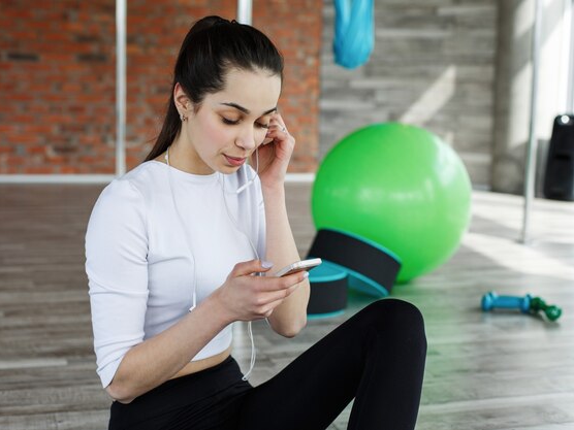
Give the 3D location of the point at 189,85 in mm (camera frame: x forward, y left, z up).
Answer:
(1362, 166, 221)

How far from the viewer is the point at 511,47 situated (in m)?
7.66

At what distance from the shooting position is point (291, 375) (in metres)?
1.44

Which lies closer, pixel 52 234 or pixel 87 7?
pixel 52 234

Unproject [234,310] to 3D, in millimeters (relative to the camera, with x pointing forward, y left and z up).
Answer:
(1196, 78, -143)

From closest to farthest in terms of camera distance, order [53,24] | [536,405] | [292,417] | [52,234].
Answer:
[292,417]
[536,405]
[52,234]
[53,24]

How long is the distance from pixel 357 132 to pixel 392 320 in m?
2.35

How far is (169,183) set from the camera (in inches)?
55.7

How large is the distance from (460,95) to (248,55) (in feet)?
23.2

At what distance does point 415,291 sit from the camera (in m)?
3.60

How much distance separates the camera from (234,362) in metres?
1.55

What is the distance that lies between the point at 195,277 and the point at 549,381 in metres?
1.48

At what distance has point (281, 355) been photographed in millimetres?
2637

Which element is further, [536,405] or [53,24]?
[53,24]

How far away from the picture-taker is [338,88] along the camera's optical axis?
27.0ft

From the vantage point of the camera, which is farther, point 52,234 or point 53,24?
point 53,24

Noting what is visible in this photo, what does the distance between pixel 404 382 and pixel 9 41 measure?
704 centimetres

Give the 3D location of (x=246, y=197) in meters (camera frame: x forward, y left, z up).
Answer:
(1.54, 0.08, 0.03)

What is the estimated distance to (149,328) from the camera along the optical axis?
4.60ft

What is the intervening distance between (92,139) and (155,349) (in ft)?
22.3

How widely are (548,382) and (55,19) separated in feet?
20.9

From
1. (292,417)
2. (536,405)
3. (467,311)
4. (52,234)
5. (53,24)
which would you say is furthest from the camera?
(53,24)

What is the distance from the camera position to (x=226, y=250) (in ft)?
4.78
